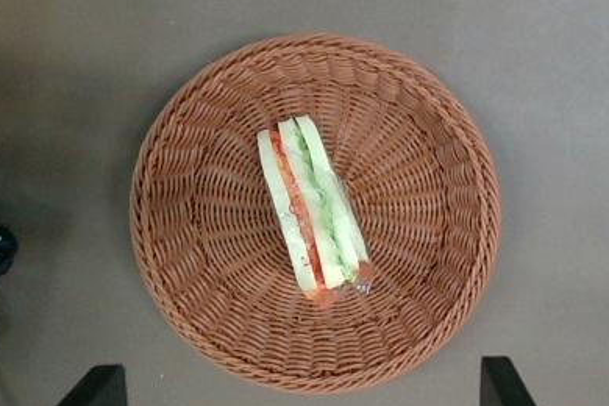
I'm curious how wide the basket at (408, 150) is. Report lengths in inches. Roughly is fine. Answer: The basket at (408, 150): about 11 in.
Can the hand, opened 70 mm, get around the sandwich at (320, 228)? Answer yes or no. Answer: Yes
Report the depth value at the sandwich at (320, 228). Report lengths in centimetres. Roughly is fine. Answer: Roughly 43 cm.
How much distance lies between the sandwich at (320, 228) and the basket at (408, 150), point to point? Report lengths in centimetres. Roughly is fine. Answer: I'd say 12 cm.
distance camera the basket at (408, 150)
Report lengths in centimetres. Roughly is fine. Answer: 52 cm from the camera.
